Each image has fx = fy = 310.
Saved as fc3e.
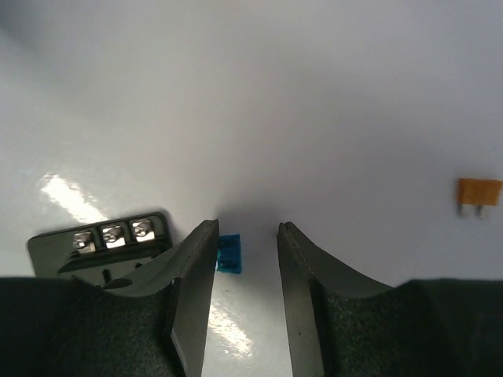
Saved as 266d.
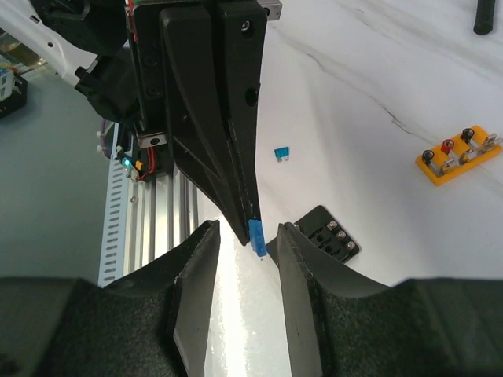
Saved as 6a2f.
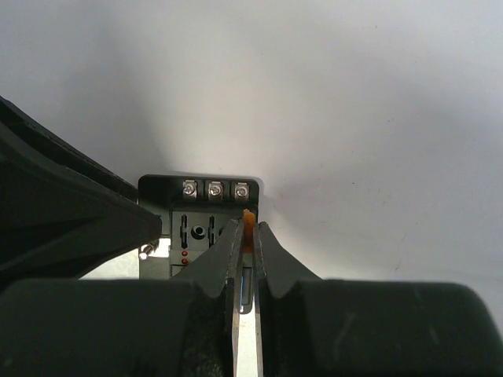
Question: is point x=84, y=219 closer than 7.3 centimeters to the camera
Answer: nope

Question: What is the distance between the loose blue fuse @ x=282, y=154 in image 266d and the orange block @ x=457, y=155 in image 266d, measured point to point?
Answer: 20.2 centimeters

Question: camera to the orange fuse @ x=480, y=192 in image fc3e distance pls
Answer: 14.8 centimeters

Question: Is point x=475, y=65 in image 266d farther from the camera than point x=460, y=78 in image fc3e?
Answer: yep

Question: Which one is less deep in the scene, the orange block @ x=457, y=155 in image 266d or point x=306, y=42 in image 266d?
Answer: the orange block @ x=457, y=155 in image 266d

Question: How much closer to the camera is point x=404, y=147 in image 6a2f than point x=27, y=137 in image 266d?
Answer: 47.8 centimeters

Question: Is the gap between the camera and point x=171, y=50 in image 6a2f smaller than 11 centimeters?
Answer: nope

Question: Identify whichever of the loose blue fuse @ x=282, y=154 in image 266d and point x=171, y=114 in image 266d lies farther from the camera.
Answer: the loose blue fuse @ x=282, y=154 in image 266d

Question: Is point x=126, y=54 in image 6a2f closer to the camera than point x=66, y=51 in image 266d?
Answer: yep

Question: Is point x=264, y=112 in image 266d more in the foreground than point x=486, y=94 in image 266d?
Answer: nope

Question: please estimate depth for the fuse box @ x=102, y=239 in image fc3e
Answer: 14.9 centimeters

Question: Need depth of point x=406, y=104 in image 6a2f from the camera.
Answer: 17.7 centimeters

